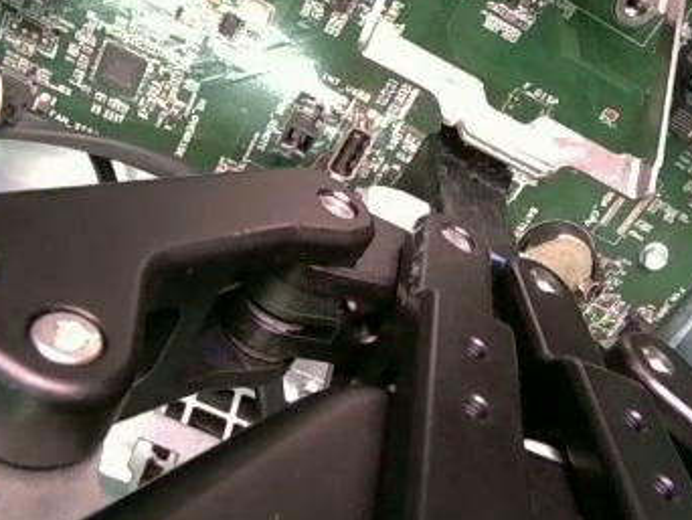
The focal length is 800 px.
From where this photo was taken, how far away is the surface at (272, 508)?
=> 7.0cm
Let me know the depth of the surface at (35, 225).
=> 8.2cm
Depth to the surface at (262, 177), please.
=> 11.2cm
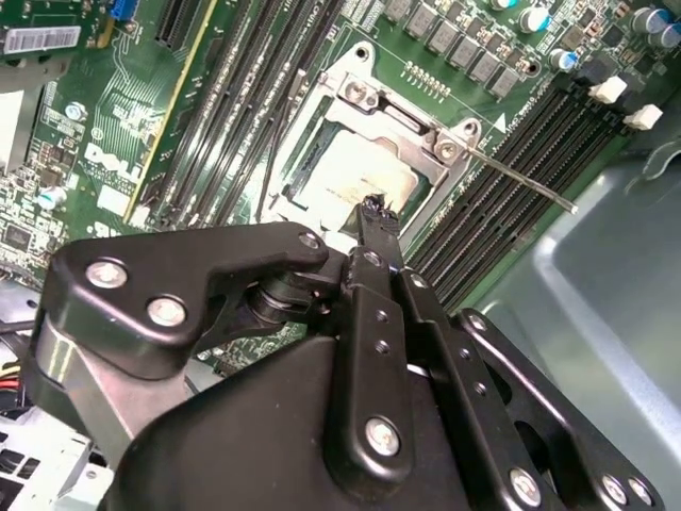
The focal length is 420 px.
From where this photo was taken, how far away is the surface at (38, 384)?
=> 7.5cm
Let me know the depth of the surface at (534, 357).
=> 17.7cm
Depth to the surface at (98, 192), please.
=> 19.7cm
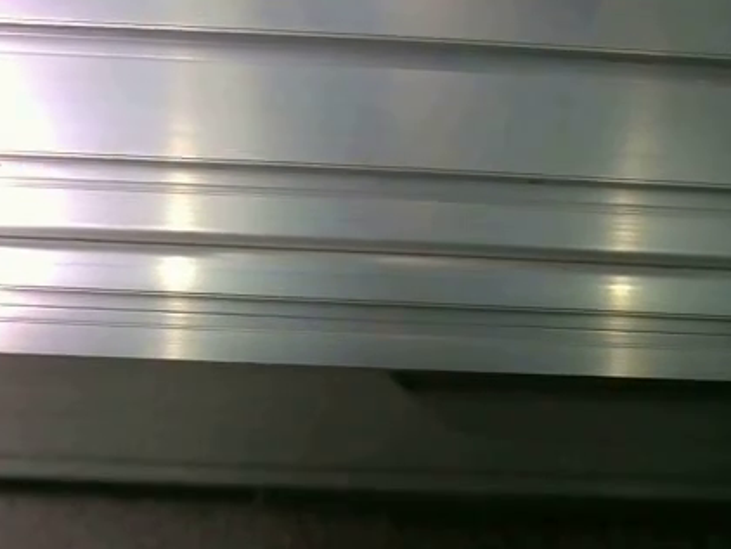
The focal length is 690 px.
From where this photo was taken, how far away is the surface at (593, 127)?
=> 21.9cm
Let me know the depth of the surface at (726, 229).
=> 24.1cm
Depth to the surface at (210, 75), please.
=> 21.9cm
